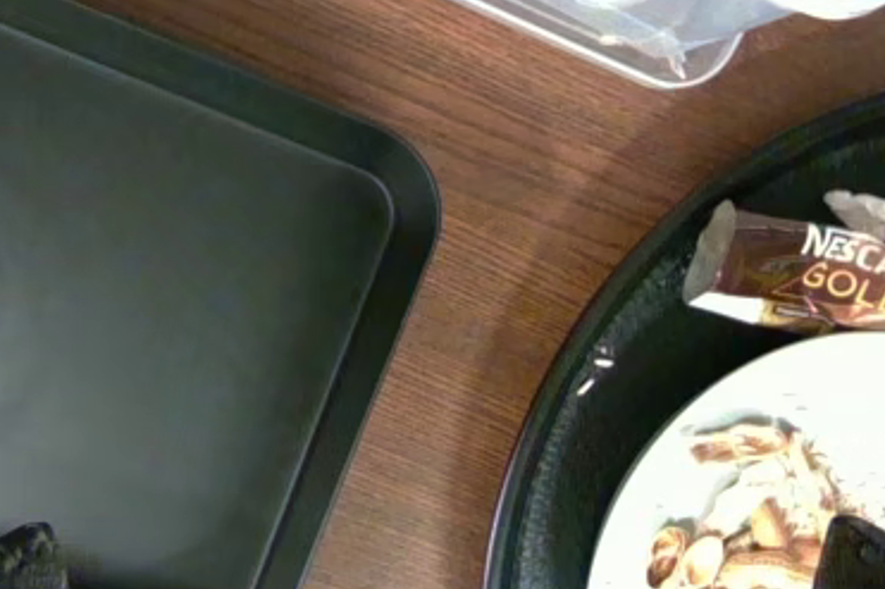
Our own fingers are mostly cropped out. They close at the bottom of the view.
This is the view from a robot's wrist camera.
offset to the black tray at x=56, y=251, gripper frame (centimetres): left by 12.0 / down by 2.2 / forward by 14.7
